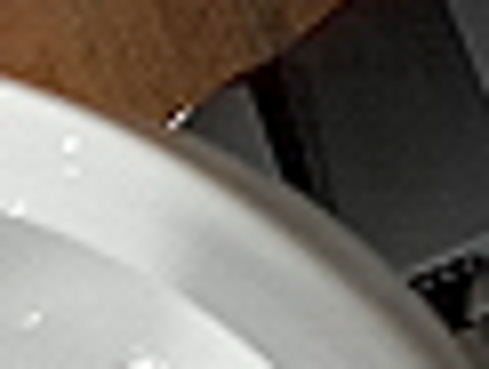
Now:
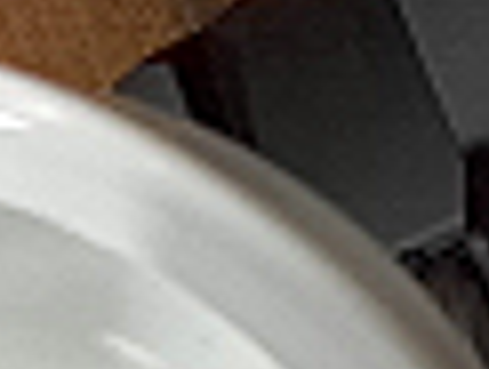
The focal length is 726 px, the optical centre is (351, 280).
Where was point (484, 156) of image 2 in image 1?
out of view
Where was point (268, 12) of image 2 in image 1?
[339, 40]
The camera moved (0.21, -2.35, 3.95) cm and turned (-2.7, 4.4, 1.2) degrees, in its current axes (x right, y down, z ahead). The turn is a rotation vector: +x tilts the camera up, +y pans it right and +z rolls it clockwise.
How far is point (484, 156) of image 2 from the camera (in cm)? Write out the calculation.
In image 1: out of view, so can't triangulate
Estimated depth ≈ 42.3 cm
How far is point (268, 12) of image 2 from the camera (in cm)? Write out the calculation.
In image 1: (339, 40)
Lens distortion: small
With the camera's turn undone = (339, 40) rotated by (2.7, -4.4, -1.2) degrees = (277, 1)
Parallax in y = 1 − 12 = -11 px
Pixels from centre = 1 − 280 = -279 px
Depth = (focal length × move down − pixels from centre × move ahead) / parallax = (726 × (-2.35) − (-279) × 3.95) / (-11) = (-1706.1 − (-1102.05)) / (-11) = -604.05 / (-11) = 54.9 cm
